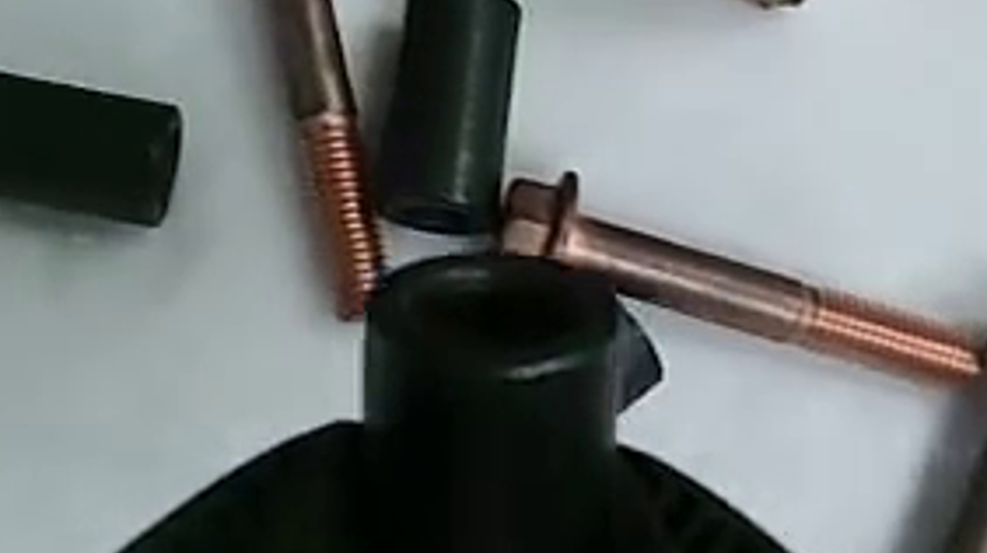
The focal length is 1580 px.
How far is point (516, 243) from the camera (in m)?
0.215
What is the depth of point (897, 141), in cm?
24.0
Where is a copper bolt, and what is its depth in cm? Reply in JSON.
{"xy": [708, 288], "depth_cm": 22.1}
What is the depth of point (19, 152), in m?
0.214
